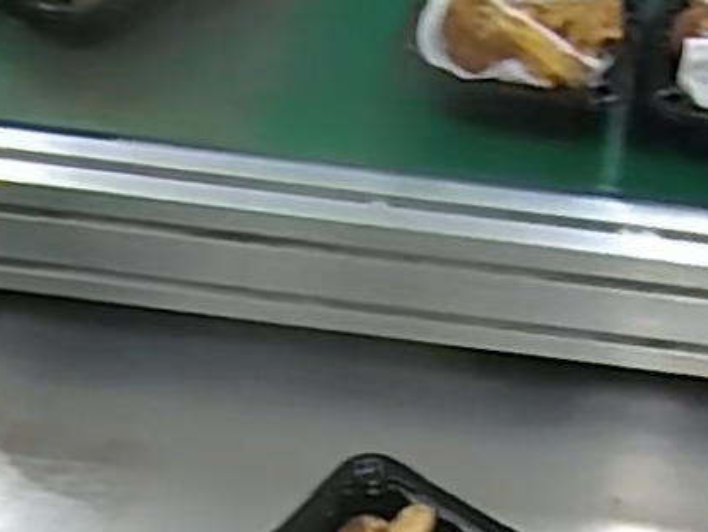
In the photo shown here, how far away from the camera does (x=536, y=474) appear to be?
27.52 inches

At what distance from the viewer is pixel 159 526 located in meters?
0.587

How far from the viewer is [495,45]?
606 mm

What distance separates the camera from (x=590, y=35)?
0.613 m

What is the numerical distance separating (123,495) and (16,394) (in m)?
0.104

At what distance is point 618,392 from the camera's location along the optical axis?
699 mm

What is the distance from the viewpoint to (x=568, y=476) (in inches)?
27.52

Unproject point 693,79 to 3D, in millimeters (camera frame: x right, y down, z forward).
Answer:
(181, -98, 607)

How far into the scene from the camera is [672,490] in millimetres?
688

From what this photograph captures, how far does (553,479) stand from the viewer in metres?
0.699

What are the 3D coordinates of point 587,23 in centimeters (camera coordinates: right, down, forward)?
(12.4, -12.7, 61.4)

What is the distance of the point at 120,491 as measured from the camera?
600 millimetres

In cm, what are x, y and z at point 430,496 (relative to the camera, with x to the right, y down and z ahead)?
(3.9, 11.7, 56.3)

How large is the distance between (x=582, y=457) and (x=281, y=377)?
0.196m
